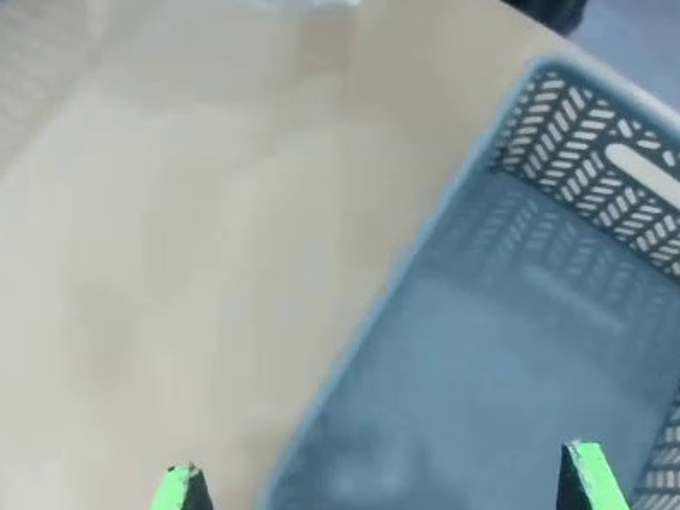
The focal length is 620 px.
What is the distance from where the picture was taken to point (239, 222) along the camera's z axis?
41.7 centimetres

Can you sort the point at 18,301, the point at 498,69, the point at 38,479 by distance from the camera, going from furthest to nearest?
the point at 498,69 > the point at 18,301 > the point at 38,479

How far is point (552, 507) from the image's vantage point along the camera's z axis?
0.364 m

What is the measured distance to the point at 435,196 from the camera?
0.436m

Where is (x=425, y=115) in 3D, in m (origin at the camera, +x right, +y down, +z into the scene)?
(0.062, -0.104, 0.456)

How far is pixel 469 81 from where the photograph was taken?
1.543 ft

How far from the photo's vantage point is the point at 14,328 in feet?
1.256

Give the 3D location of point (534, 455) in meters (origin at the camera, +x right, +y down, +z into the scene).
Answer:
(0.125, 0.129, 0.375)

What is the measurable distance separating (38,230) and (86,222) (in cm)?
3.7

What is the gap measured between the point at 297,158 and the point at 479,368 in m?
0.190

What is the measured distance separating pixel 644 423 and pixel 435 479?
0.509 ft

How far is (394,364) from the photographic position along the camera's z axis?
38.9 centimetres

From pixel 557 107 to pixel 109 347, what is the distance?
320 mm

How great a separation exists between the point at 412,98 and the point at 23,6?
350mm

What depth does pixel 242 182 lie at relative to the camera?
42.7cm

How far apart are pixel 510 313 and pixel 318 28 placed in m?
0.266

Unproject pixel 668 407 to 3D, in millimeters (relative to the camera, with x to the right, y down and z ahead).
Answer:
(231, 106, 389)

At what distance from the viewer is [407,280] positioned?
1.331ft

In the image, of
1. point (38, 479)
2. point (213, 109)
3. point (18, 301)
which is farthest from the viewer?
point (213, 109)

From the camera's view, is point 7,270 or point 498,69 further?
point 498,69

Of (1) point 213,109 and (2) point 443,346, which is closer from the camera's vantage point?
(2) point 443,346

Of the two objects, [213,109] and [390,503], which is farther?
[213,109]

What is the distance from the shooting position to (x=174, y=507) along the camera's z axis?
114mm
